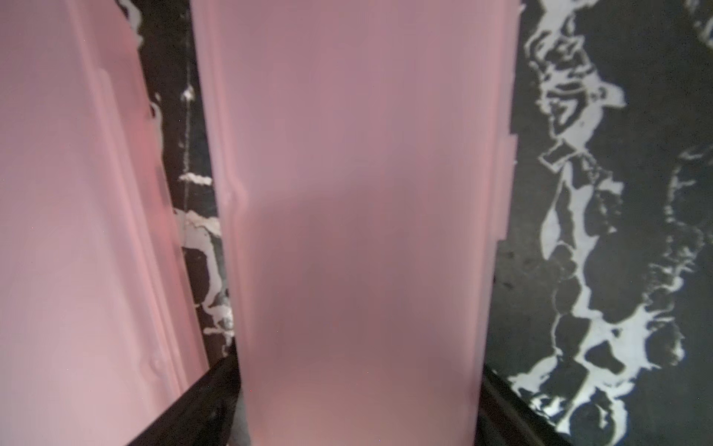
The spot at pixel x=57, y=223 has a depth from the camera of 8.3 cm.
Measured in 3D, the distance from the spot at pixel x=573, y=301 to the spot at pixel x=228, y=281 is 12.4 cm.
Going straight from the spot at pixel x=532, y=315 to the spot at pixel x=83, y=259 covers 16.0 cm.
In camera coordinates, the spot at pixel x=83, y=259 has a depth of 8.6 cm.
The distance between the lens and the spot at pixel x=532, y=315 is 9.1 cm.
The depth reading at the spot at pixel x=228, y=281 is 8.8 cm.
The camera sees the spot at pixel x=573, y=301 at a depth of 9.1 cm.
